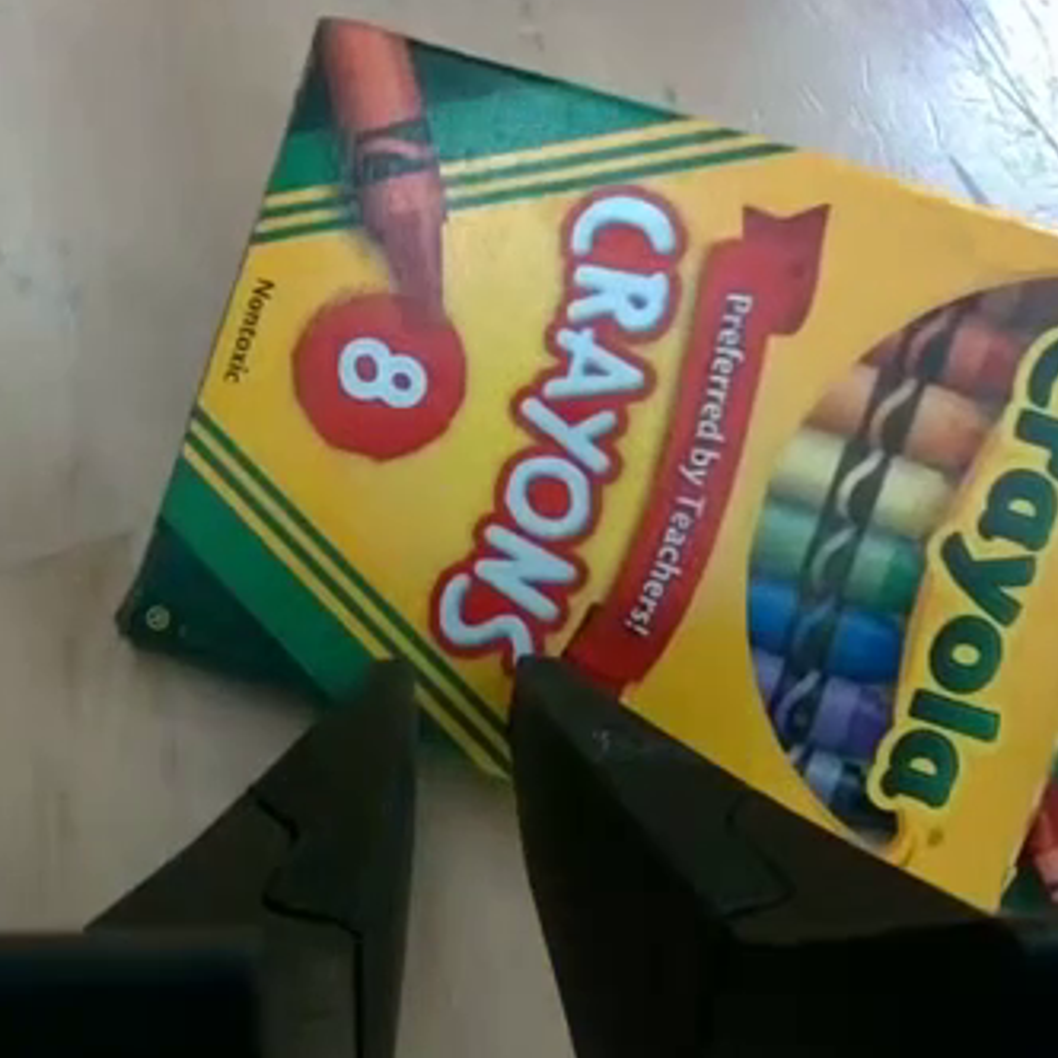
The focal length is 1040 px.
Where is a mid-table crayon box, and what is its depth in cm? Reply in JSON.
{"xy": [683, 409], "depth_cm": 10.1}
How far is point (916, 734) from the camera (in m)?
0.095
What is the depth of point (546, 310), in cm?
10.3
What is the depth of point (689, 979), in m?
0.068
